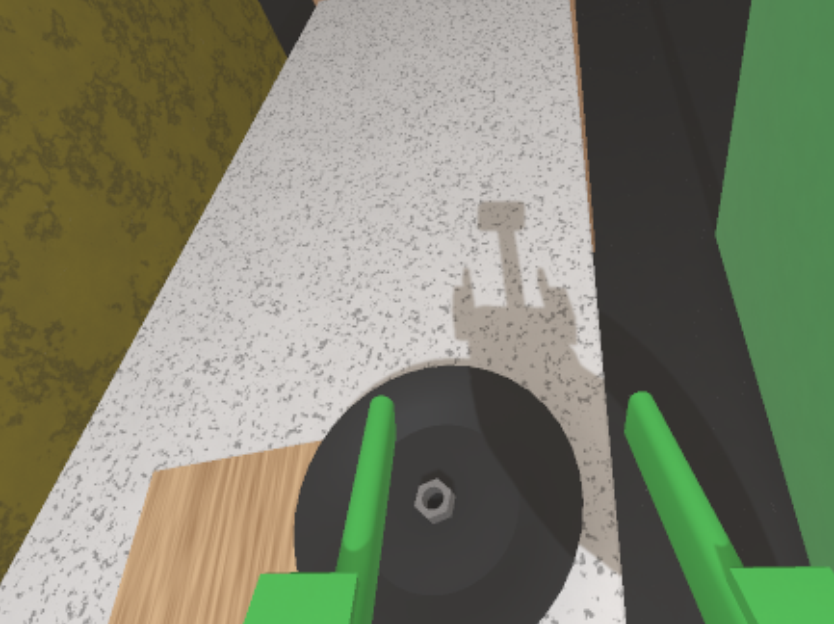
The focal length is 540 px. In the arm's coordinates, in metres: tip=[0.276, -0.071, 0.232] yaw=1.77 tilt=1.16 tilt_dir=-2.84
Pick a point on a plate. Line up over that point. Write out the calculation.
Plate: pixel (490, 528)
Spot straight below the gripper: (586, 614)
Error right in the picture ≈ -0.058 m
Error up in the picture ≈ 0.056 m
Picture right, in the arm's axes = (cos(yaw), sin(yaw)) = (cos(1.77), sin(1.77)) = (-0.198, 0.980)
Picture up, in the arm's axes = (-sin(yaw), cos(yaw)) = (-0.980, -0.198)
Move = error right × picture right + error up × picture up = -0.058 × (-0.198, 0.980) + 0.056 × (-0.980, -0.198) = (-0.043, -0.068) m
Target = tip + move = (0.276, -0.071) + (-0.043, -0.068) = (0.233, -0.139) m
Length of the move = √((-0.043)² + (-0.068)²) = 0.080 m
Lined up to begin with (within 0.02 m)? 0.080 ≥ 0.02, so no
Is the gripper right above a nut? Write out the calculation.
Nut: pixel (428, 494)
Spot straight below the gripper: (586, 614)
Error right in the picture ≈ -0.103 m
Error up in the picture ≈ 0.083 m
Picture right, in the arm's axes = (cos(yaw), sin(yaw)) = (cos(1.77), sin(1.77)) = (-0.198, 0.980)
Picture up, in the arm's axes = (-sin(yaw), cos(yaw)) = (-0.980, -0.198)
Move = error right × picture right + error up × picture up = -0.103 × (-0.198, 0.980) + 0.083 × (-0.980, -0.198) = (-0.061, -0.117) m
Target = tip + move = (0.276, -0.071) + (-0.061, -0.117) = (0.215, -0.188) m
Length of the move = √((-0.061)² + (-0.117)²) = 0.132 m
Lined up (within 0.02 m)? 0.132 ≥ 0.02, so no
